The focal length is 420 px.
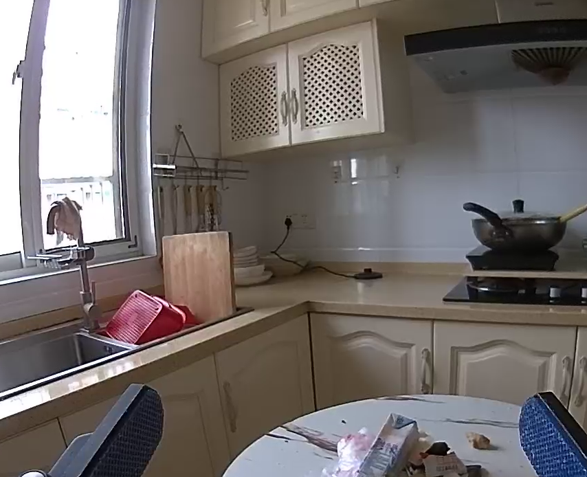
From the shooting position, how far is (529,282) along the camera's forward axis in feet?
4.26

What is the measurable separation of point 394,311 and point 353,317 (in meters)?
0.17

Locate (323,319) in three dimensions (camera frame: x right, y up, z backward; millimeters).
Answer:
(104, -288, -1561)

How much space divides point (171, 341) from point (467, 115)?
1493 millimetres

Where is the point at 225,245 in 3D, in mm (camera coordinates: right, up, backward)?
(-230, -21, -1502)

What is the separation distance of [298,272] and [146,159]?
85.3 centimetres

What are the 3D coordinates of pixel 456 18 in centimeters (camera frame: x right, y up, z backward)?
(65.0, 92.4, -159.5)

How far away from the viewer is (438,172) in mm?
1867

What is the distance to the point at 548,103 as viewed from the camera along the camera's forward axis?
5.131ft

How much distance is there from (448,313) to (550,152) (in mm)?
873

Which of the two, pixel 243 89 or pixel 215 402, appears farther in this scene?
pixel 243 89

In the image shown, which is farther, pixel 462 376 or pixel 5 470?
pixel 462 376

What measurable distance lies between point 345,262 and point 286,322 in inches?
32.07

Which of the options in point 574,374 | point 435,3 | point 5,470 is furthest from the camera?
point 435,3

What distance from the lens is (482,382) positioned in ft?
4.11

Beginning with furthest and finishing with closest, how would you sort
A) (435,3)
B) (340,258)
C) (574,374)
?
(340,258), (435,3), (574,374)

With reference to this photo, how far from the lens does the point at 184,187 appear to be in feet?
6.25

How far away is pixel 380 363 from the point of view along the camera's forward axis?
57.03 inches

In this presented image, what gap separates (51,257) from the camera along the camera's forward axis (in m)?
1.39

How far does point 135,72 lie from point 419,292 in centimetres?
152.1

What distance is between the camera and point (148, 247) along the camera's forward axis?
1764 millimetres

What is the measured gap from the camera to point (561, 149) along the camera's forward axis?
61.02 inches
